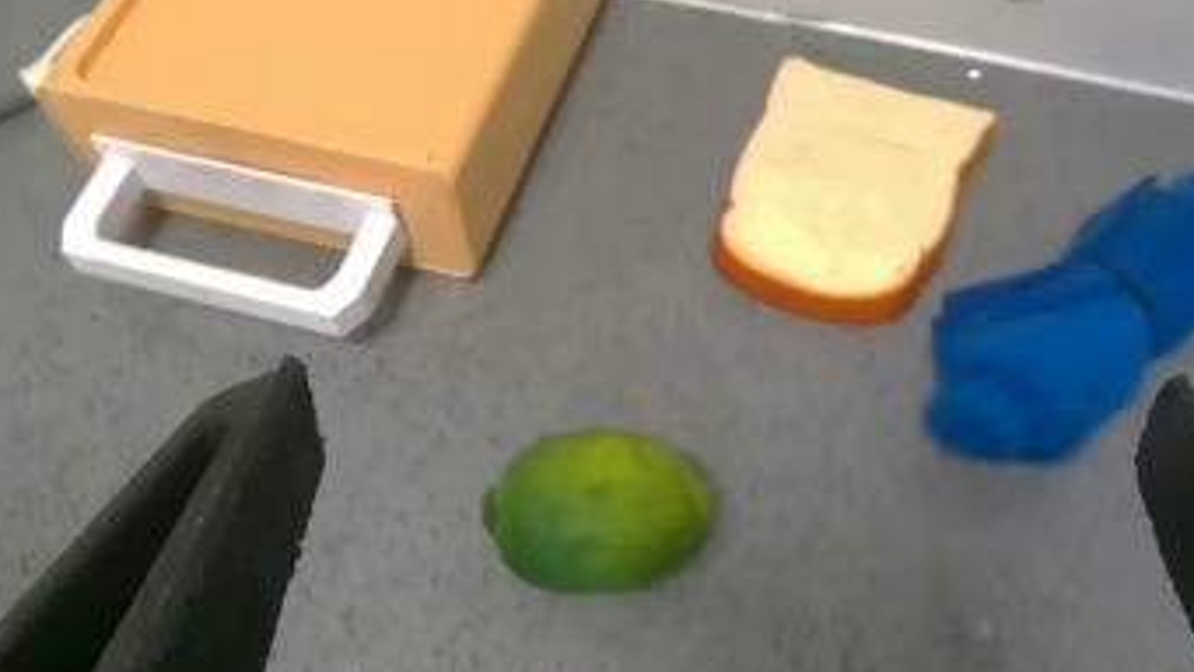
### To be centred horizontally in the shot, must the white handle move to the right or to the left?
Right

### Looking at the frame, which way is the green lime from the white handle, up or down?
Down

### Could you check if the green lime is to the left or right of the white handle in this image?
Right

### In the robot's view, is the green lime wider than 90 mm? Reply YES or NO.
NO

